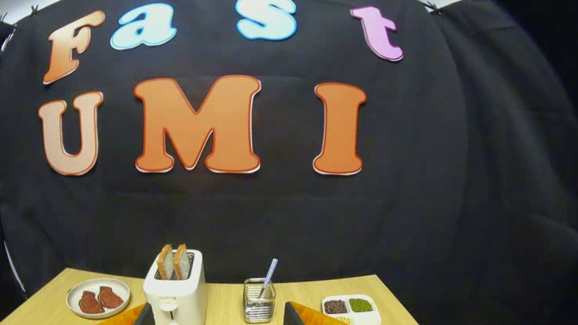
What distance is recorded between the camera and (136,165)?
61.2 centimetres

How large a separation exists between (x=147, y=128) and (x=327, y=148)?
490 mm

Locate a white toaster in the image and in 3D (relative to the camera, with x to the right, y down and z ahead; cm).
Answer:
[176, 296], at (-19.5, 28.1, 37.2)

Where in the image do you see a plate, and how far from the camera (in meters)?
[98, 298], 0.425 meters

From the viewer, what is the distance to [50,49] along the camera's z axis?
0.54 m

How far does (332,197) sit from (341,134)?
20.3cm

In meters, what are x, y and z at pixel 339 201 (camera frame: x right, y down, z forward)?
(0.147, 0.122, 0.713)

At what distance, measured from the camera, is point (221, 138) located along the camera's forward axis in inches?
25.24

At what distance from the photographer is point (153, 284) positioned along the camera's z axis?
1.247 feet

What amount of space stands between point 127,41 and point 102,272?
0.91 m

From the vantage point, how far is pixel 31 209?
563mm

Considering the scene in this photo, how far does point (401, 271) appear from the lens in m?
0.77

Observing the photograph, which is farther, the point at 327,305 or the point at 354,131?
the point at 354,131

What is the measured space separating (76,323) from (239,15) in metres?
1.09

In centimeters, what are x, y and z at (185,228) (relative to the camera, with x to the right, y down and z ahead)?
(-28.5, 21.0, 64.3)

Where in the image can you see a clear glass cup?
(258, 301)

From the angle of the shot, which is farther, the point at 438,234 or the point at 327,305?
the point at 438,234

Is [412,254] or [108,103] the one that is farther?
[412,254]

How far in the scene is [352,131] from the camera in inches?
27.92

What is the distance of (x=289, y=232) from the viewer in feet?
2.27
